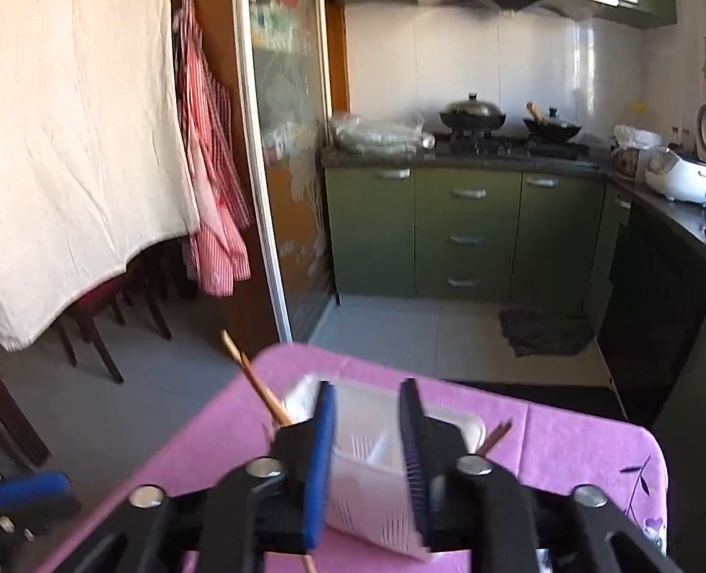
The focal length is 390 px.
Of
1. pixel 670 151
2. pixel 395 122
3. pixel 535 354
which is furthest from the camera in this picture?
pixel 395 122

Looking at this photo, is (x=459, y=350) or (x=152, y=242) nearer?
(x=152, y=242)

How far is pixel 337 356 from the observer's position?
56.8 centimetres

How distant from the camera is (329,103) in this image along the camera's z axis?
68.86 inches

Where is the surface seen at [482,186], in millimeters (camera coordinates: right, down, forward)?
(555, -436, 1557)

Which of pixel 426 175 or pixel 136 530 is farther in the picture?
pixel 426 175

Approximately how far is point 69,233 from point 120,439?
92.2 cm

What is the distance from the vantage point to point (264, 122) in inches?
46.95

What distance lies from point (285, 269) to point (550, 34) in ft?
6.13

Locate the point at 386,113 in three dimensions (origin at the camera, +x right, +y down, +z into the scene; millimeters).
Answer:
(181, -964, 1991)

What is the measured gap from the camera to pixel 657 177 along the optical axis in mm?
1029

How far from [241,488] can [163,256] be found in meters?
2.52

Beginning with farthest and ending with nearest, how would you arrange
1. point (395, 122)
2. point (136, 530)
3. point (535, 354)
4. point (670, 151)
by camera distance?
1. point (395, 122)
2. point (535, 354)
3. point (670, 151)
4. point (136, 530)

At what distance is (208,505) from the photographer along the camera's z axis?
6.5 cm

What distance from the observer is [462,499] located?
0.226 ft

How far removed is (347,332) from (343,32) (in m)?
1.64

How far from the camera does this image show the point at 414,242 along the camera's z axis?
1.77 m

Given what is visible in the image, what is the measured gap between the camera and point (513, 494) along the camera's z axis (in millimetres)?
64

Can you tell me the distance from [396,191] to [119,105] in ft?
3.87

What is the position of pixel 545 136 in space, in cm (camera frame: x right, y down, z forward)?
(91.0, -72.5, 157.0)

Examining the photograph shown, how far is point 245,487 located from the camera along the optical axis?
0.07 metres

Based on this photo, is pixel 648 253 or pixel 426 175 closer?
pixel 648 253

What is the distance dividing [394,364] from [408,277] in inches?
18.16
